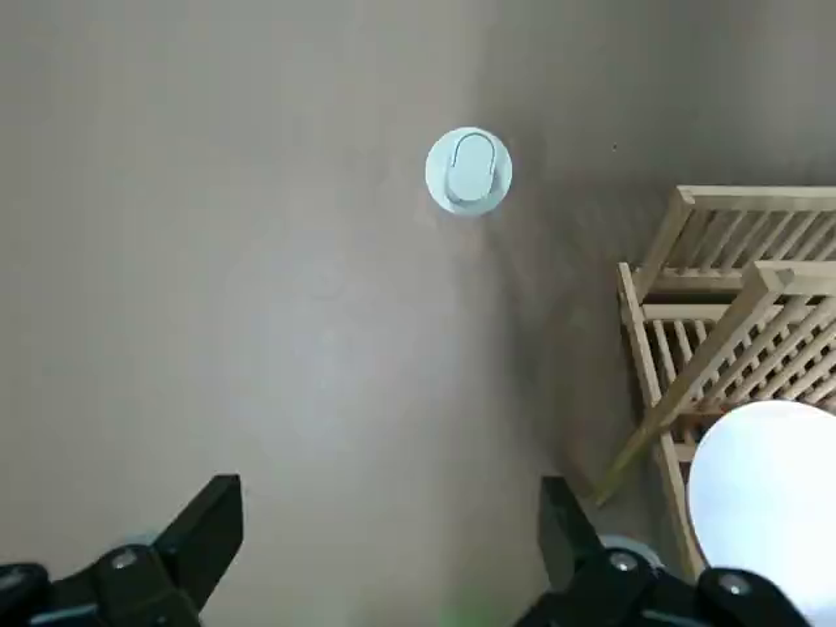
Operator: what's the side-to-side gap from the fingers to the rack near (732,340)
(a) 0.22 m left (b) 0.22 m right
Robot: b
Operator: How far do I need to slide sideways to line up with the pale plate near (771,483)?
(a) 0.31 m right (b) 0.31 m left
Robot: a
Operator: Forward gap along the tool axis between gripper tips and the rack near (732,340)?
(a) 0.20 m (b) 0.11 m
Robot: a
